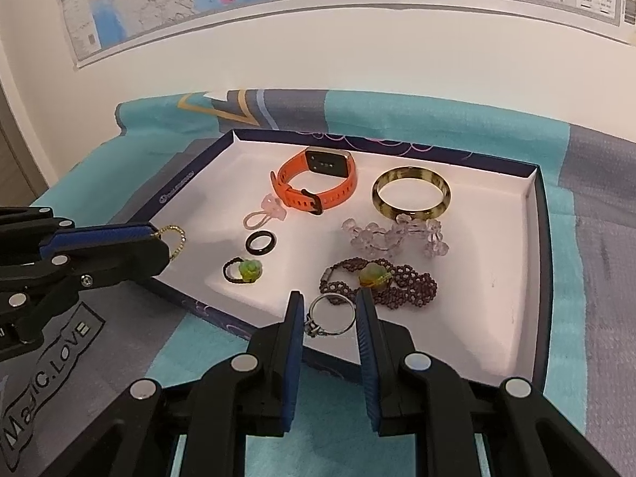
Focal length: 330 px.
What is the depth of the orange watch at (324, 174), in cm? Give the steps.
True size ≈ 6.8 cm
Endpoints: (279, 198), (354, 160)
Size in the image = √((354 − 279)² + (198 − 160)²) = 84 px
Depth = focal length × true size ÷ size in the image = 330 × 6.8 ÷ 84 = 26.7 cm
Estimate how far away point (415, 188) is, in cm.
26.5
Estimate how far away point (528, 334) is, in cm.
15.3
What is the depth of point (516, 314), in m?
0.169
